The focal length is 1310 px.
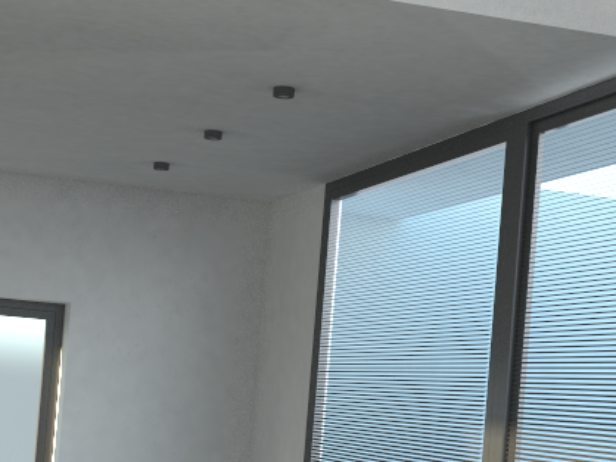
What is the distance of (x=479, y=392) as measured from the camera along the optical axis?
5.17 metres

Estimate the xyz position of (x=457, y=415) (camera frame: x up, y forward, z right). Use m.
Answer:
(-0.75, 5.36, 0.60)

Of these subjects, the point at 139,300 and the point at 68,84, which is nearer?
the point at 68,84

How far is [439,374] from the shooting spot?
5.55 m

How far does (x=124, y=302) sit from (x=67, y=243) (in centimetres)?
48

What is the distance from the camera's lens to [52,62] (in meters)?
4.81

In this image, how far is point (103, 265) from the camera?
748 centimetres

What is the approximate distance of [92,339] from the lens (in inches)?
292

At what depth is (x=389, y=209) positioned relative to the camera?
6.25m

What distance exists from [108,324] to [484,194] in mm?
2836

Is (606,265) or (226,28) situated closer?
(226,28)

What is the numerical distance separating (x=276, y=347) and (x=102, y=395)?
1035 millimetres

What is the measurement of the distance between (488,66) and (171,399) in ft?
11.8

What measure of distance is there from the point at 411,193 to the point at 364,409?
3.43 ft

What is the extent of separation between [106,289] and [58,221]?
479 millimetres

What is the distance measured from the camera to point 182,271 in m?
7.65

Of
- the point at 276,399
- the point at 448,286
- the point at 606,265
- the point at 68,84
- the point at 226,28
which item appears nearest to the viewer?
the point at 226,28

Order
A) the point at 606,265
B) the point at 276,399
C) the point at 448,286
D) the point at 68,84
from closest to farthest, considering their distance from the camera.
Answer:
the point at 606,265 < the point at 68,84 < the point at 448,286 < the point at 276,399

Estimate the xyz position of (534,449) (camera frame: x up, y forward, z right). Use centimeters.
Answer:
(-79, 477, 80)

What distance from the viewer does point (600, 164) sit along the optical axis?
4677 mm

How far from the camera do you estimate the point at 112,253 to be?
7509mm

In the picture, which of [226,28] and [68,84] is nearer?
[226,28]

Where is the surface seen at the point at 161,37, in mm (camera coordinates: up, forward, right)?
(644, 4414, -491)
